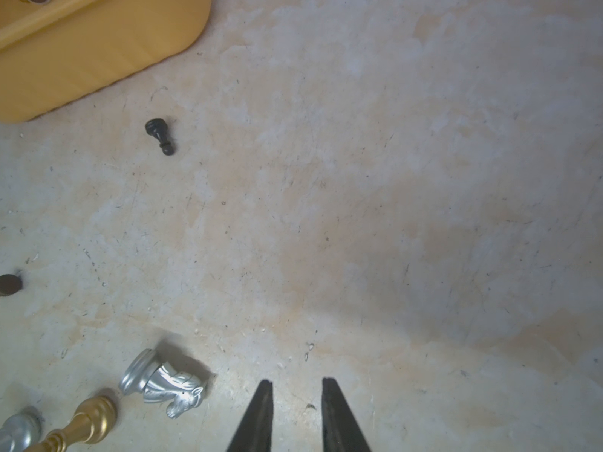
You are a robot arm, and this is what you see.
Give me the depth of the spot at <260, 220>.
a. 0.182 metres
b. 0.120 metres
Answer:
a
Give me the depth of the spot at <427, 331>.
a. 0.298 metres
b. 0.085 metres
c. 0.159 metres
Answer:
c
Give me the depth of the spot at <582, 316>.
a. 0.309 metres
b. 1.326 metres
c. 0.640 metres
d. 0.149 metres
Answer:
d
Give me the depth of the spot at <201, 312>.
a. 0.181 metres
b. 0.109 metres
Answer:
a
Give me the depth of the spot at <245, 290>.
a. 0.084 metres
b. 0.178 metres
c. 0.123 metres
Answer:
b
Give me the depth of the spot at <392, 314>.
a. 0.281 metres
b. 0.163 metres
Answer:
b
